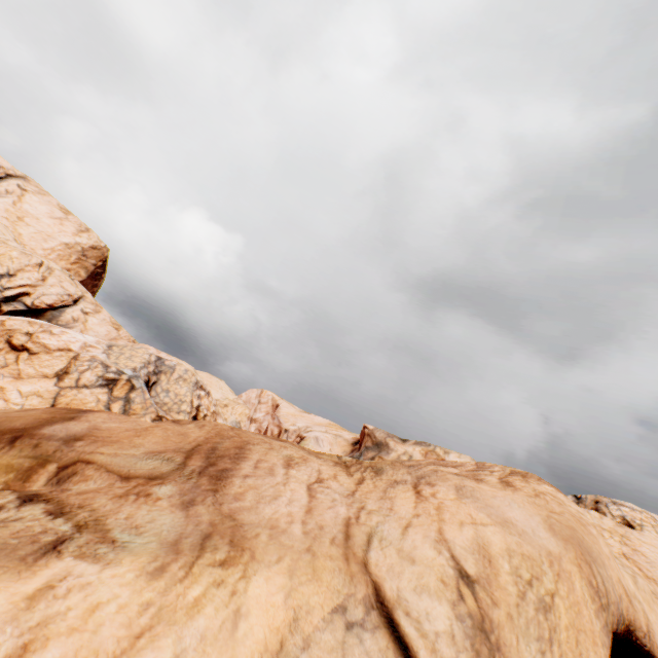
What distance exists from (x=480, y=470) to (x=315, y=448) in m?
32.6

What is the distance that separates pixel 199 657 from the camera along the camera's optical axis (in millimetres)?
2473

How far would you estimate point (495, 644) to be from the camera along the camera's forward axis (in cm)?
404

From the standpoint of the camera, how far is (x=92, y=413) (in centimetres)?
597

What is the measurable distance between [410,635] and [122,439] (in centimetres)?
513

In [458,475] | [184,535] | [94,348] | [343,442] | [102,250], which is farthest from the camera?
[102,250]

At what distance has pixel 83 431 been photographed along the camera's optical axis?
5.31m

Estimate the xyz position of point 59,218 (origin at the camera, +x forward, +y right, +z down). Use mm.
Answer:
(55594, -45604, -18676)

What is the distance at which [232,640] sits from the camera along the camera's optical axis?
273cm

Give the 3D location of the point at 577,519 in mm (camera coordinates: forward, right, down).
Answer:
(6832, 5156, 3960)

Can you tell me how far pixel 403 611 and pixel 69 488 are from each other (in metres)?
4.45

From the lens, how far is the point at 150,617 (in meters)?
2.44

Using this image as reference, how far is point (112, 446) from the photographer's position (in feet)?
17.6

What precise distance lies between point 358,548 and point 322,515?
670mm

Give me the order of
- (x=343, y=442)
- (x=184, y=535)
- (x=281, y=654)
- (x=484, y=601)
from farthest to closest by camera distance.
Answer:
(x=343, y=442) > (x=484, y=601) > (x=184, y=535) > (x=281, y=654)

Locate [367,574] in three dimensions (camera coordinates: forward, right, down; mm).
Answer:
(4176, 489, 3112)

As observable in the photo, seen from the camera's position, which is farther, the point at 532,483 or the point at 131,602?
the point at 532,483

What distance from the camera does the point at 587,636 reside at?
185 inches

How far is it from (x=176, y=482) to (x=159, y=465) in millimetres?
857

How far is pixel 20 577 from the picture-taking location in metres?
2.33

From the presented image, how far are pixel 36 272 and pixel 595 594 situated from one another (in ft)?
134

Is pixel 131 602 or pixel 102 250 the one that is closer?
pixel 131 602

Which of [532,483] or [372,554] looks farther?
[532,483]
